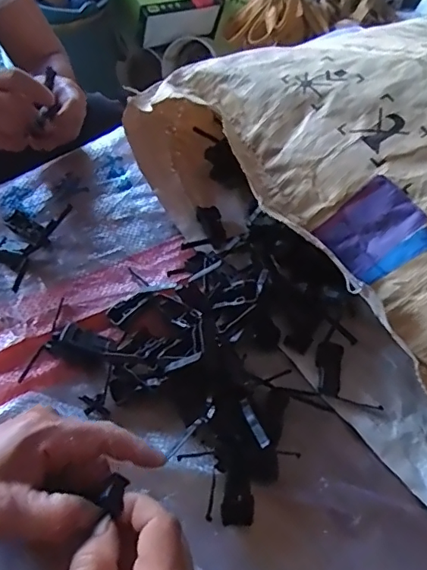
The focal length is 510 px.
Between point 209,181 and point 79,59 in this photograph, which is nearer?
point 209,181

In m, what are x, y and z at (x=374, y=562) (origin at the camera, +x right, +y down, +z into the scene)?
(0.107, 0.183, 0.353)

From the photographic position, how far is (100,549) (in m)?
0.282

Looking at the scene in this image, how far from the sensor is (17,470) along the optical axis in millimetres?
298

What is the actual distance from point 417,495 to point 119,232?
342 millimetres

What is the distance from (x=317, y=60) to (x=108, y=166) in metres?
0.252

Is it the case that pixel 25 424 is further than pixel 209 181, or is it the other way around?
pixel 209 181

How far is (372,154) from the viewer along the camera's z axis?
394 mm

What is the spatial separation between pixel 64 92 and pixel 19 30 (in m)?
0.322

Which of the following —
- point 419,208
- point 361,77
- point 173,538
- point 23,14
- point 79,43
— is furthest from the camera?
point 79,43

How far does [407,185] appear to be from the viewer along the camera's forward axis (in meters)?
0.381

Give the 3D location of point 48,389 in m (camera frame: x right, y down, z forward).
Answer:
(-0.129, 0.081, 0.397)

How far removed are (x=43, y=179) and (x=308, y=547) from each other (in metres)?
0.430

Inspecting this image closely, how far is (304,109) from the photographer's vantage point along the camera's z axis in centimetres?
42.6

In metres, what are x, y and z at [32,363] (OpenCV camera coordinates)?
(-0.143, 0.061, 0.401)

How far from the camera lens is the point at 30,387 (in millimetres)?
394

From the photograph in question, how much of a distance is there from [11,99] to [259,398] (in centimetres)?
34.4

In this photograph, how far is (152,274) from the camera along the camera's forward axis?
0.479m

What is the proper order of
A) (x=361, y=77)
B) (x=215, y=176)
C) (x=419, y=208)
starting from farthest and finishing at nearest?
1. (x=215, y=176)
2. (x=361, y=77)
3. (x=419, y=208)

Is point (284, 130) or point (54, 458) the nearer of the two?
point (54, 458)

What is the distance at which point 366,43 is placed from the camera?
1.629 feet

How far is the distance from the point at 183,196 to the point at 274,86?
0.511 ft

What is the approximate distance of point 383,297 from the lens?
0.386m
